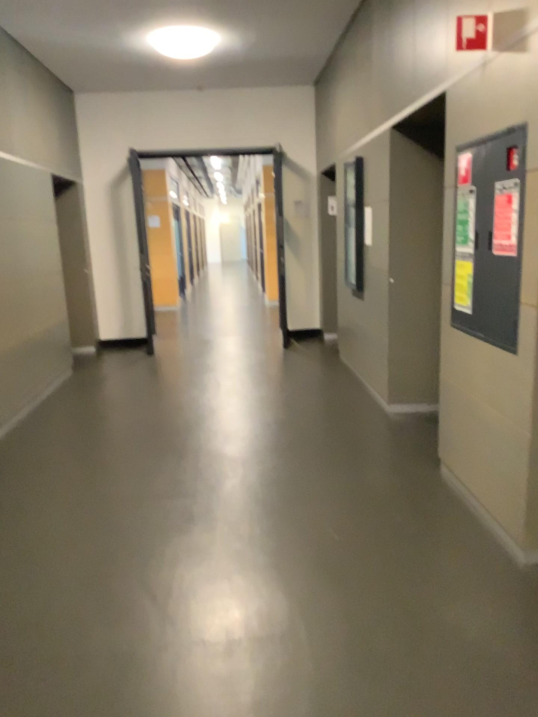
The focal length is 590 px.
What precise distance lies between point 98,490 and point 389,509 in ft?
5.41

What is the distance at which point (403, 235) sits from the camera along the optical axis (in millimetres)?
4262

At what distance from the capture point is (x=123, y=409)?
4.95 meters

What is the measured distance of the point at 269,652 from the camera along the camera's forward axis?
2041 millimetres

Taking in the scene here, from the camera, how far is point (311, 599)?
7.59 feet

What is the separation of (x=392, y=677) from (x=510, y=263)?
1.62 m

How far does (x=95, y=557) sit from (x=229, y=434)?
5.58ft

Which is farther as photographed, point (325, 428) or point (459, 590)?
point (325, 428)

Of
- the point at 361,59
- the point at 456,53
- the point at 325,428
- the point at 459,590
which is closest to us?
the point at 459,590

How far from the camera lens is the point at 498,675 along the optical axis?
6.20ft

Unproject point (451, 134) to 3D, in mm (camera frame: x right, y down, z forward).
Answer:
(921, -1129, 2992)

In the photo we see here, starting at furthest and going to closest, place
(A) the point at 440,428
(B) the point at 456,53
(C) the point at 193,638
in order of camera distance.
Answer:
(A) the point at 440,428 → (B) the point at 456,53 → (C) the point at 193,638

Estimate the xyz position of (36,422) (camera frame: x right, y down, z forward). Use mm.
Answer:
(-1872, 533, 4711)

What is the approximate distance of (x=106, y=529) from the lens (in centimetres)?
293

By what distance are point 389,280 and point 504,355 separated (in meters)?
1.95

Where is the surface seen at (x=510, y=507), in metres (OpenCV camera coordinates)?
(1.04, 0.65, 2.54)

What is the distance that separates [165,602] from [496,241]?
203 cm

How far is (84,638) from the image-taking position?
7.05 feet

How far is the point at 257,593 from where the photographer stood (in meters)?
2.37

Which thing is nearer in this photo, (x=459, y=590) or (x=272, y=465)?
(x=459, y=590)

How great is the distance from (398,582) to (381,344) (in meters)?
2.39

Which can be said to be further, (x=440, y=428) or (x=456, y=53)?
(x=440, y=428)

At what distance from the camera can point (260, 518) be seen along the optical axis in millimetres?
2982
